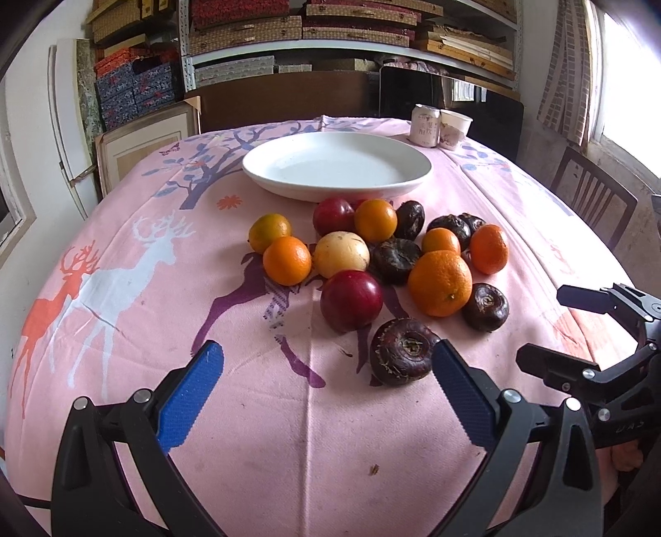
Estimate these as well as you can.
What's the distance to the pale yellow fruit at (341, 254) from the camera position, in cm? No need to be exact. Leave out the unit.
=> 18
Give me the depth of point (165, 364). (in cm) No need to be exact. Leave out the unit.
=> 14
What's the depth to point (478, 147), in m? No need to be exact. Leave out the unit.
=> 0.49
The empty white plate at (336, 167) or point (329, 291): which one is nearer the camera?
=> point (329, 291)
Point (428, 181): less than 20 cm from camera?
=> No.
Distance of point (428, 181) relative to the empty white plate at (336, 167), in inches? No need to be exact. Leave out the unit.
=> 5
